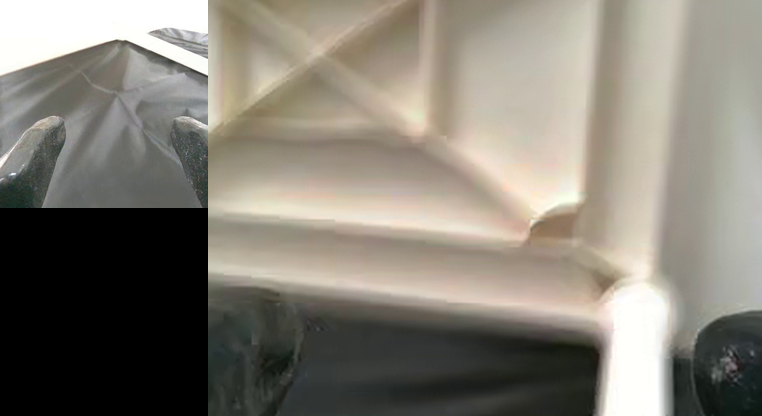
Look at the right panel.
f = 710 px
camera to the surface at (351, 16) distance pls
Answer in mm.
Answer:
474 mm
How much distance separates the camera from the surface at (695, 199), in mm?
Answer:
491 mm
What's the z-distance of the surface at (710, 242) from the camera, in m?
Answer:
0.492 m
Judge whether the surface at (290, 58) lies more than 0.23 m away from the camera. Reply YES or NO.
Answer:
YES
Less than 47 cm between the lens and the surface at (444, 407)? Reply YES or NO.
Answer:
YES
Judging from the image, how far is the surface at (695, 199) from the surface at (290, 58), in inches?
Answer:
11.5 in
